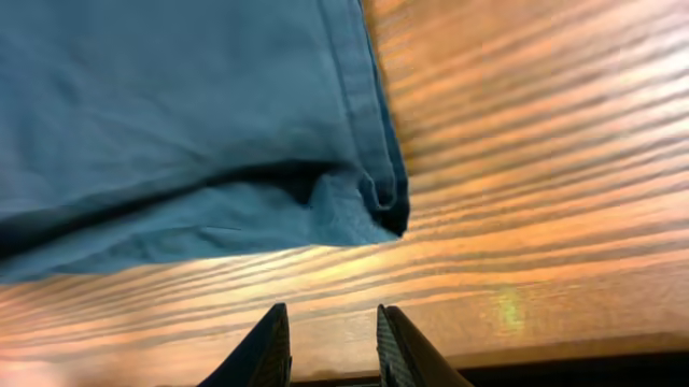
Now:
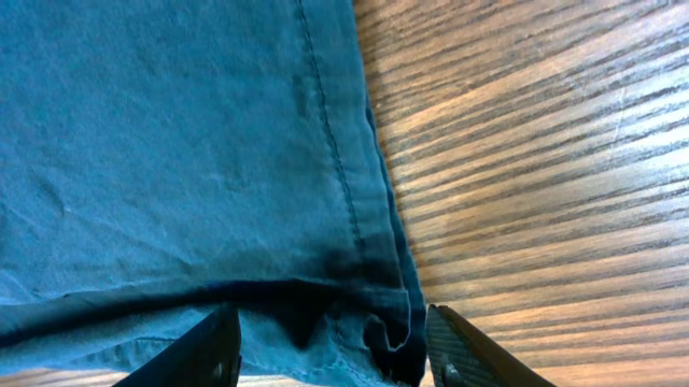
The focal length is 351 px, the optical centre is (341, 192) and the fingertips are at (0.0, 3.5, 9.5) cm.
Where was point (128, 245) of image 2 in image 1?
[144, 141]
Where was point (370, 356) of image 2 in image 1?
[363, 203]
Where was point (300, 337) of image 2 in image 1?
[302, 197]
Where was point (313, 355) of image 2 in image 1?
[316, 212]
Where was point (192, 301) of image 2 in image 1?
[206, 184]
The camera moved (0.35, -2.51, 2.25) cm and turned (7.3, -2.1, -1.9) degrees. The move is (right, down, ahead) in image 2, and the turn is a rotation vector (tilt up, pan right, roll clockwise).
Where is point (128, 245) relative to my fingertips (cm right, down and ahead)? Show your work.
Match in image 1: (144, 141)
Lens distortion: small
Without the rotation = (144, 141) rotated by (-7.3, 2.1, 1.9) degrees = (164, 181)
Shift in y = 181 - 245 = -64 px
Pixels from centre = 181 - 192 = -11 px
Depth = (focal length * move down - pixels from centre * move ahead) / shift = (351 * (-2.51) - (-11) * 2.25) / (-64) = (-881.01 - (-24.75)) / (-64) = -856.26 / (-64) = 13.4 cm
Right of the camera = (x - centre x) * depth / focal length = (128 - 341) * 13.4 / 351 = -8.1 cm
Down from the camera = (y - centre y) * depth / focal length = (245 - 192) * 13.4 / 351 = 2.0 cm
From the fingertips = (right, down, depth) - fingertips = (-8.1, 2.0, 13.4) - (0.0, 3.5, 9.5) = (-8.1, -1.5, 3.9) cm
Would closing now pinch that exact spot? no
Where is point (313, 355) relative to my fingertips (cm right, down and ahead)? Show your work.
Match in image 1: (316, 212)
Lens distortion: small
Without the rotation = (316, 212) rotated by (-7.3, 2.1, 1.9) degrees = (327, 257)
Shift in y = 257 - 355 = -98 px
Pixels from centre = 257 - 192 = 65 px
Depth = (focal length * move down - pixels from centre * move ahead) / shift = (351 * (-2.51) - 65 * 2.25) / (-98) = (-881.01 - 146.25) / (-98) = -1027.26 / (-98) = 10.5 cm
Right of the camera = (x - centre x) * depth / focal length = (313 - 341) * 10.5 / 351 = -0.8 cm
Down from the camera = (y - centre y) * depth / focal length = (355 - 192) * 10.5 / 351 = 4.9 cm
From the fingertips = (right, down, depth) - fingertips = (-0.8, 4.9, 10.5) - (0.0, 3.5, 9.5) = (-0.8, 1.4, 1.0) cm
Would closing now pinch that exact spot? maybe
